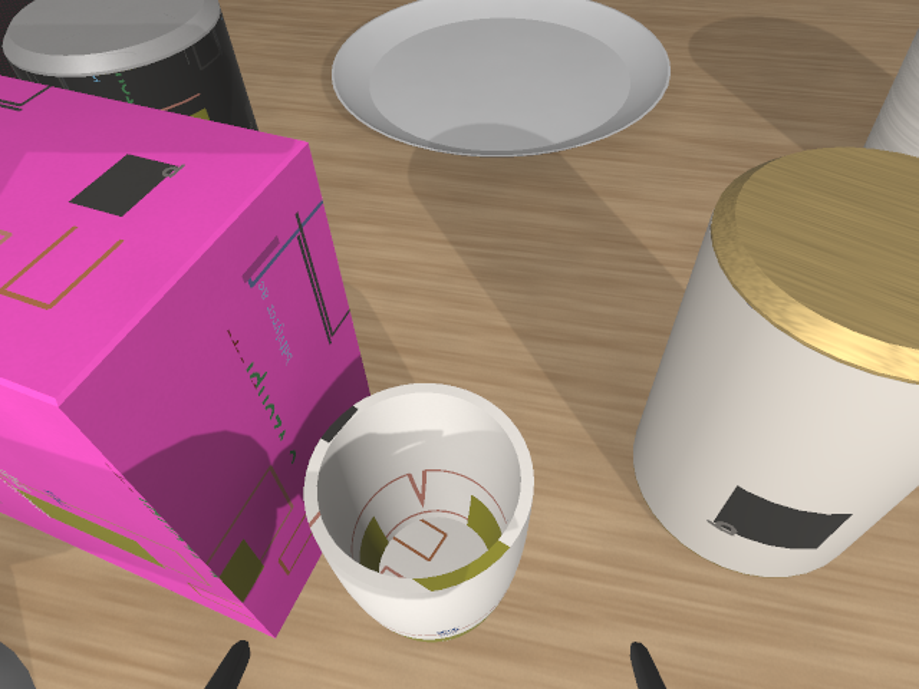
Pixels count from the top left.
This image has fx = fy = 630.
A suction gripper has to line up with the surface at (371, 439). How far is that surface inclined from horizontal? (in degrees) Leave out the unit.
89
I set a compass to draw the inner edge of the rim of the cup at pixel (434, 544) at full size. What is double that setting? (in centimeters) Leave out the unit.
4.9
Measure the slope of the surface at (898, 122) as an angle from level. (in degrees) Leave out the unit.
87
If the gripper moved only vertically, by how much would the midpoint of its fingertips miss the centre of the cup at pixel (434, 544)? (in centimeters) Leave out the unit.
4.4
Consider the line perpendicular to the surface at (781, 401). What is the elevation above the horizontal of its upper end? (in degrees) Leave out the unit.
0
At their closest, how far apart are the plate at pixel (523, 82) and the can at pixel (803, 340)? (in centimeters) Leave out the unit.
14.6
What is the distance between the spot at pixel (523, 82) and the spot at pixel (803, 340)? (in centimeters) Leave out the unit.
31.1
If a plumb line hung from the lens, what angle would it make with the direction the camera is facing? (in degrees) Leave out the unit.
39
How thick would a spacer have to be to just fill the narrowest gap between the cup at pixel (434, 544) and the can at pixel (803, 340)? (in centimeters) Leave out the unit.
4.6
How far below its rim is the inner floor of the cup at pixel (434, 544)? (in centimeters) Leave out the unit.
6.3
